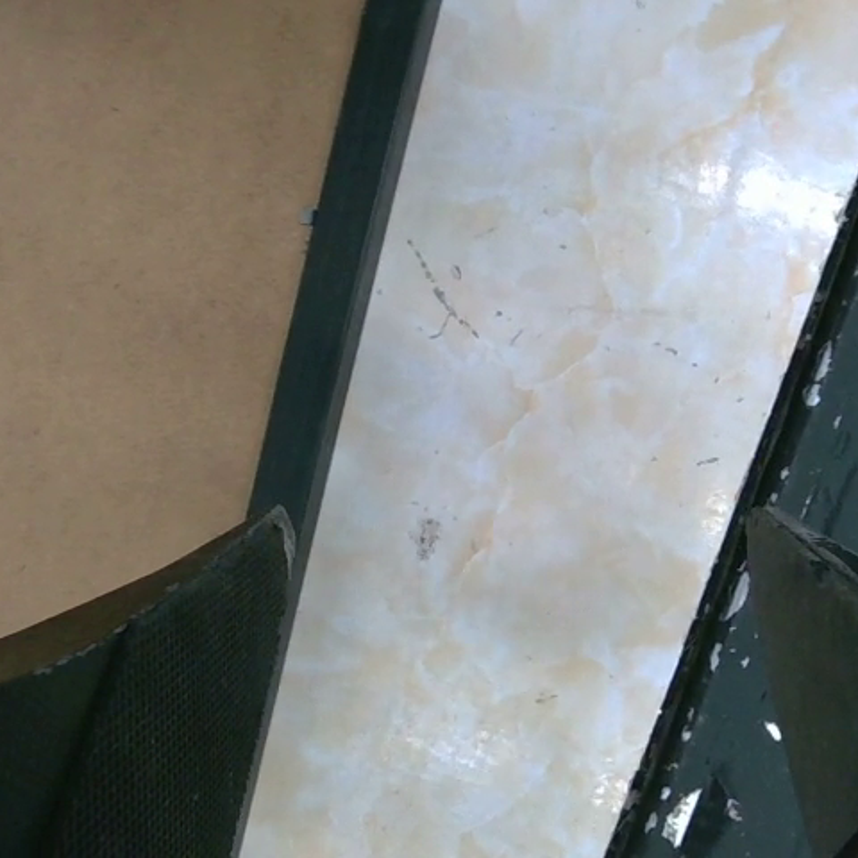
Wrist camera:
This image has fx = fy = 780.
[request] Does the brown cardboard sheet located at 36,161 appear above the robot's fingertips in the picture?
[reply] yes
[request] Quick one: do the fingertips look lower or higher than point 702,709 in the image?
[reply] higher
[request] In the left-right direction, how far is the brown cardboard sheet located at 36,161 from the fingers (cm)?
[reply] 13.4 cm left
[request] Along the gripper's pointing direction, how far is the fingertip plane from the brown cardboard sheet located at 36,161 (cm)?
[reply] 11.1 cm
